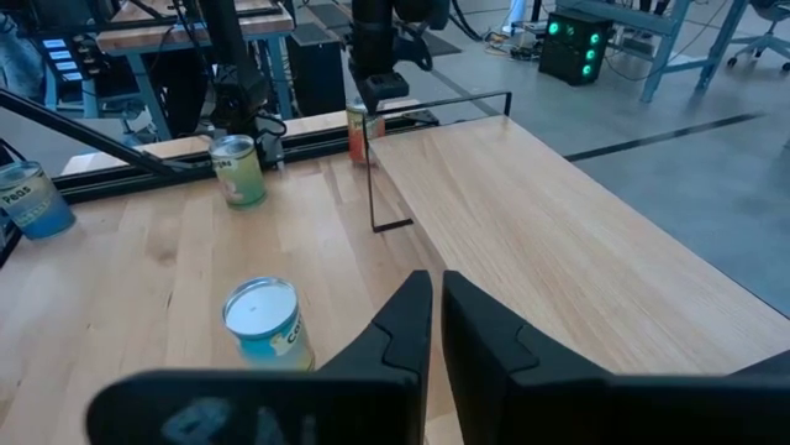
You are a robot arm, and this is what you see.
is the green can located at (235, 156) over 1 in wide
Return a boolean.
true
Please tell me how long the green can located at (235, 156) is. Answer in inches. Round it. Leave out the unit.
5
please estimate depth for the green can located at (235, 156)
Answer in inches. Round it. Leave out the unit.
23
